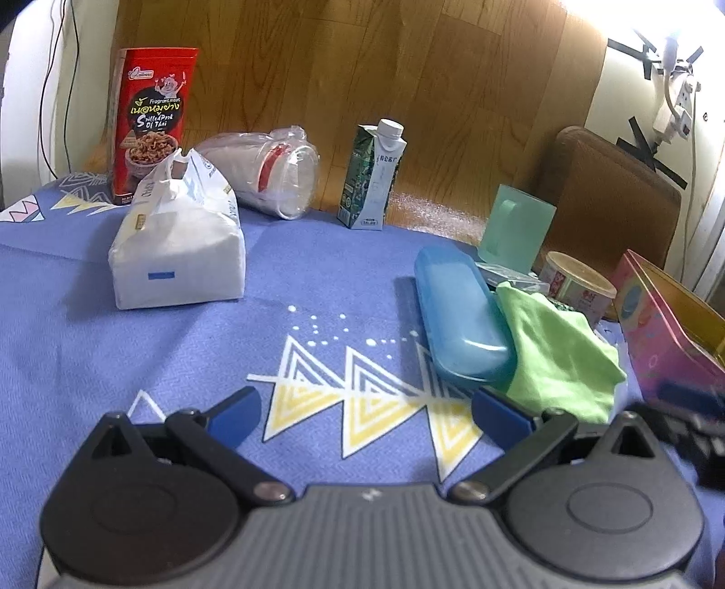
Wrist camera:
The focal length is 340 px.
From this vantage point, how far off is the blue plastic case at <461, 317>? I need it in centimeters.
20.4 centimeters.
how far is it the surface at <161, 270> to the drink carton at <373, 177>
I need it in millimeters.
255 millimeters.
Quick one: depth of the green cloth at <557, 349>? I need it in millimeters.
177 millimeters.
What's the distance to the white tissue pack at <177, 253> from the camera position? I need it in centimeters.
16.9 centimeters.
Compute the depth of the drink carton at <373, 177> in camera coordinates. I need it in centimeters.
35.3 centimeters.
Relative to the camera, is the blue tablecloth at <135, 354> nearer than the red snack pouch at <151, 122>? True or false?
True.
